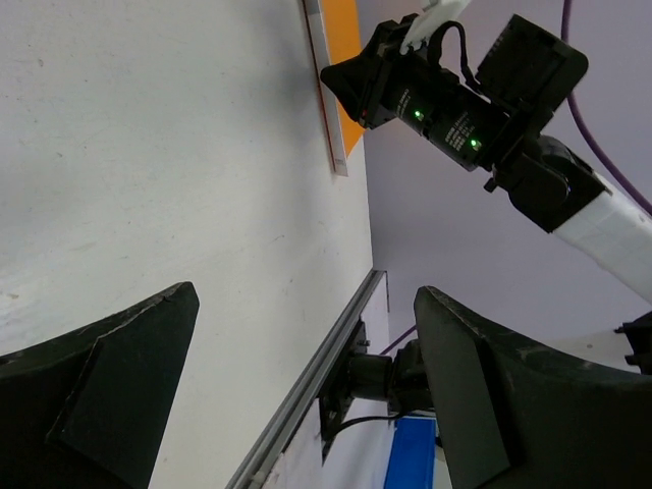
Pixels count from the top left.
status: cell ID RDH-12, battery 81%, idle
camera to the desk at [153, 153] distance pls
[inches] Round it. Leave out the unit. 9
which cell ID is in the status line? The cell ID is RDH-12.
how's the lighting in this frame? Dim but usable, soft shadows
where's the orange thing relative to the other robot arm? It's on the white surface, right next to the black gripper end of the other arm.
Which is at less depth: the point at [344, 41] or the spot at pixel [557, 67]? spot at pixel [557, 67]
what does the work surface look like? It's a plain off-white tabletop with light scuffs and a metal rail along one edge.
